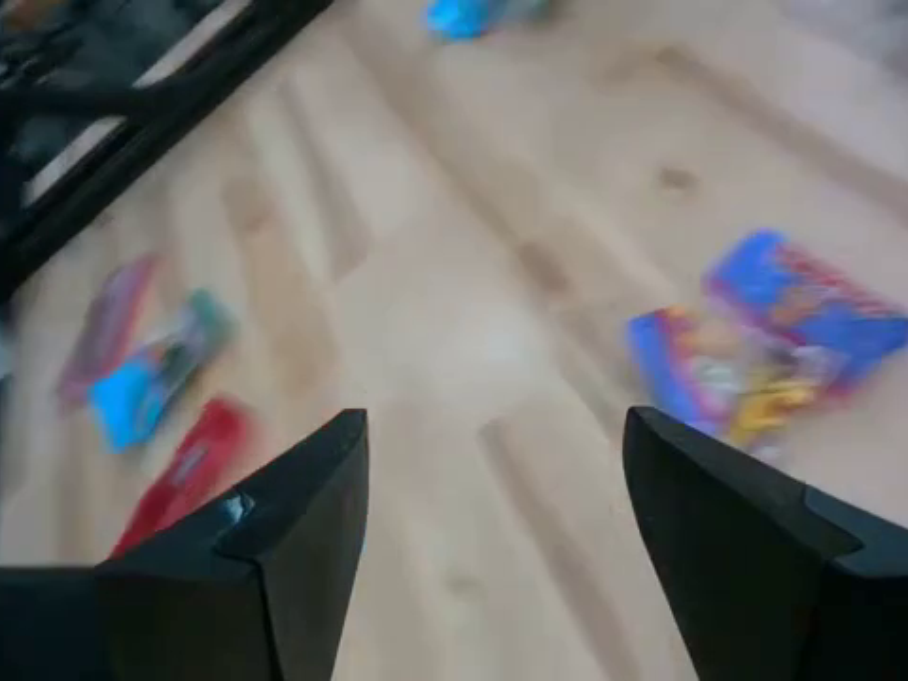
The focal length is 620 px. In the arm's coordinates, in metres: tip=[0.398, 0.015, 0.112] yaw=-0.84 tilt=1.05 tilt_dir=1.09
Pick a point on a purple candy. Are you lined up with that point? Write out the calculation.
Purple candy: pixel (770, 341)
Spot straight below the gripper: (683, 571)
Offset right in the image: about 0.044 m
Offset up in the image: about 0.067 m
Image right, in the arm's axes = (cos(yaw), sin(yaw)) = (cos(-0.84), sin(-0.84)) = (0.667, -0.745)
Image up, in the arm's axes = (-sin(yaw), cos(yaw)) = (0.745, 0.667)
Move = offset right * image right + offset up * image up = 0.044 * (0.667, -0.745) + 0.067 * (0.745, 0.667) = (0.079, 0.012) m
Goal = tip + move = (0.398, 0.015) + (0.079, 0.012) = (0.477, 0.027) m
Distance to move = sqrt(0.079^2 + 0.012^2) = 0.080 m
Lined up (within 0.02 m)? 0.080 >= 0.02, so no
